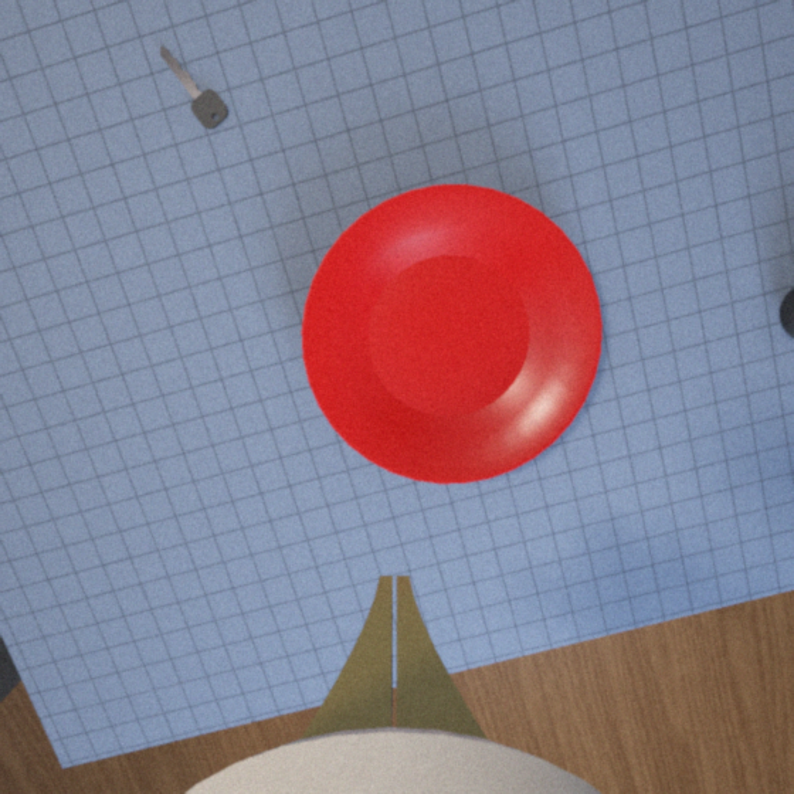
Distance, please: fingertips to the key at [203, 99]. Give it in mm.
Approximately 325 mm.

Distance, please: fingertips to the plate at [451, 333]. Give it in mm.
Approximately 254 mm.

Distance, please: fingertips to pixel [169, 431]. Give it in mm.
Approximately 297 mm.

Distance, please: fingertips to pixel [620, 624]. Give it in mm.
Approximately 344 mm.

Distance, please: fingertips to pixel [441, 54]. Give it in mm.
Approximately 323 mm.

